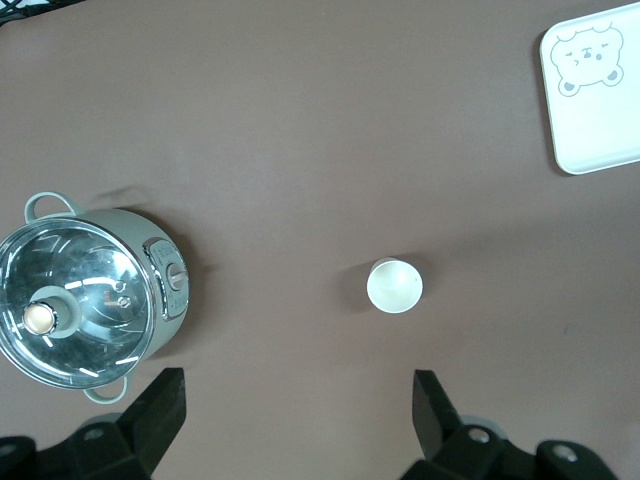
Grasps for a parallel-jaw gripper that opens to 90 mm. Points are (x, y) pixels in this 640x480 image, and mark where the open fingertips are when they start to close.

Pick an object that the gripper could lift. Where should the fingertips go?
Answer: [[364, 295], [419, 268]]

